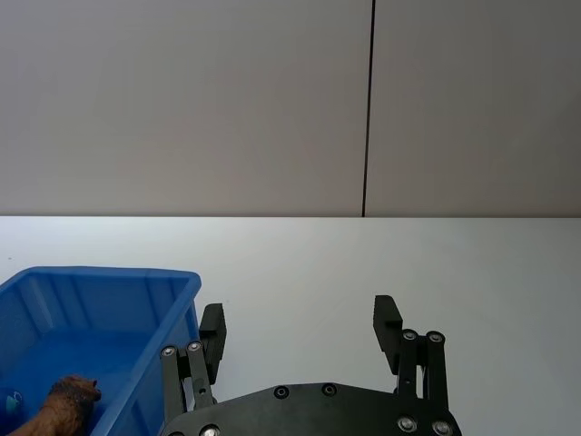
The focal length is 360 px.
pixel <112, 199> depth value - 603 millimeters
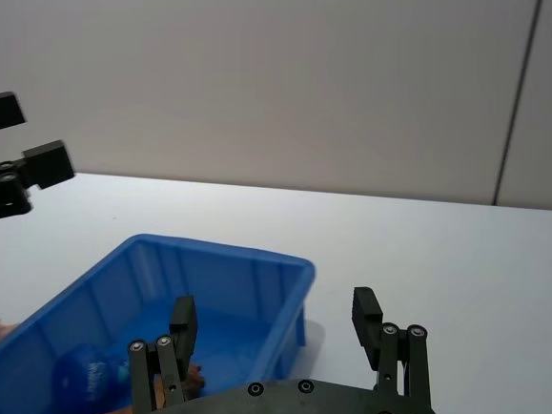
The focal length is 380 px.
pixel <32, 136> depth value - 698 millimeters
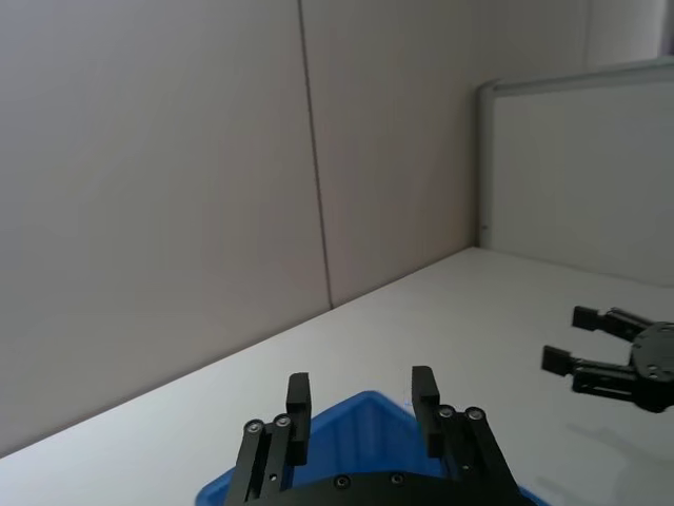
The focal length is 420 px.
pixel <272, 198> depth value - 597 millimeters
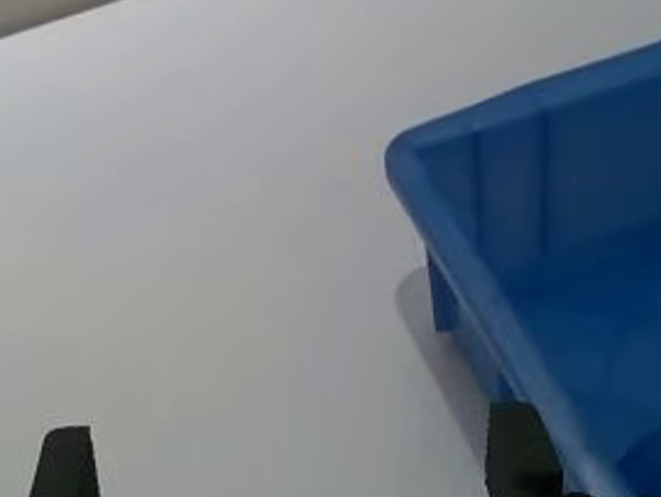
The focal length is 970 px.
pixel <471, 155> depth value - 295 millimeters
